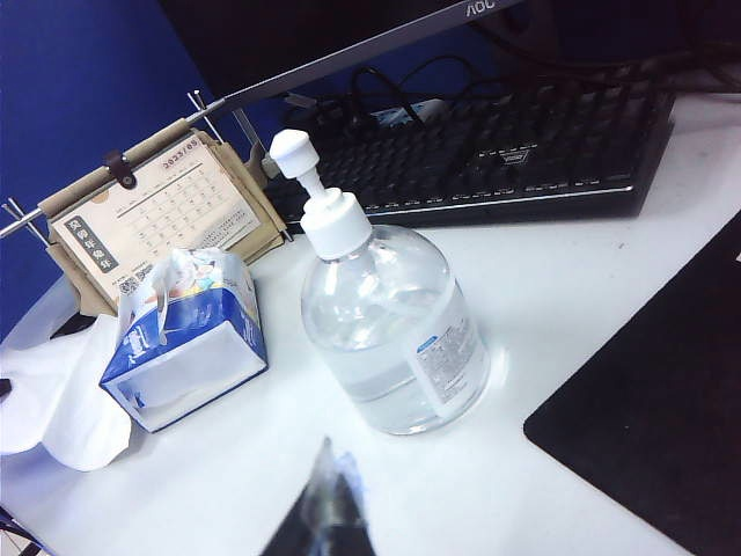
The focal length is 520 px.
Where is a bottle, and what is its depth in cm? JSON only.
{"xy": [394, 336], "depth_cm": 24.8}
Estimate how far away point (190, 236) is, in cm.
53.1
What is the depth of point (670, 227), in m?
0.332
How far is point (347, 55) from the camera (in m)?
0.480
